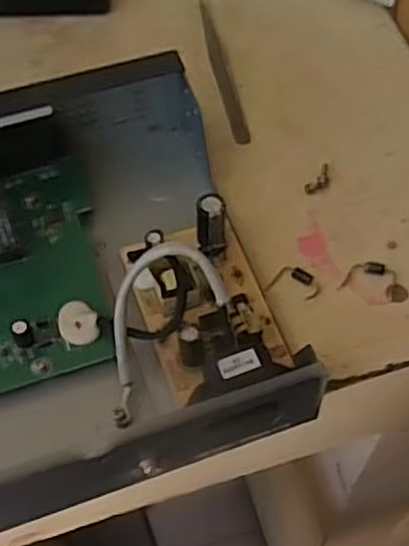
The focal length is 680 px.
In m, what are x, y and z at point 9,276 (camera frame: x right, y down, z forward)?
(-0.084, 0.003, 0.307)

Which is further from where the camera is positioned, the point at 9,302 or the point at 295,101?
the point at 295,101

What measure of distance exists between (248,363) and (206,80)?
0.186m

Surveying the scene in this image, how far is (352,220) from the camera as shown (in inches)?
13.01

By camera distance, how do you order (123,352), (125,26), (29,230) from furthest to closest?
1. (125,26)
2. (29,230)
3. (123,352)

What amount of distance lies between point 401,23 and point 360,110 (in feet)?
0.220

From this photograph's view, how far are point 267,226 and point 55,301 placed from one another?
0.342 feet

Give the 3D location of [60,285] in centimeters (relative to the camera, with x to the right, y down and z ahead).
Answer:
(-6.2, 0.7, 30.5)

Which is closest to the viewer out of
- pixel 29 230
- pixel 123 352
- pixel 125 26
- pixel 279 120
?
pixel 123 352

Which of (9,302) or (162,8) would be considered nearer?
(9,302)

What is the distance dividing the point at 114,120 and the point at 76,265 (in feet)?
0.277

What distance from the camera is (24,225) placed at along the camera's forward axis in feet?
1.048

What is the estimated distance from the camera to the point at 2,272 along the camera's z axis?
308mm

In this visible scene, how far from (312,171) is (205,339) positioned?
112mm

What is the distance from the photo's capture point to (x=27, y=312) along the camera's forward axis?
29.6 cm

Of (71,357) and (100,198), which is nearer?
(71,357)

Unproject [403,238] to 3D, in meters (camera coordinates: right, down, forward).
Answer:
(0.094, -0.016, 0.323)

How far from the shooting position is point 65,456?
22.6cm

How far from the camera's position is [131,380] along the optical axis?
279mm

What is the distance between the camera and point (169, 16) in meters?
0.407

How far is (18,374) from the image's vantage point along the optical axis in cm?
28.2

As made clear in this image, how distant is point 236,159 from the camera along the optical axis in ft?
1.155

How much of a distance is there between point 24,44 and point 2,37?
0.014 m
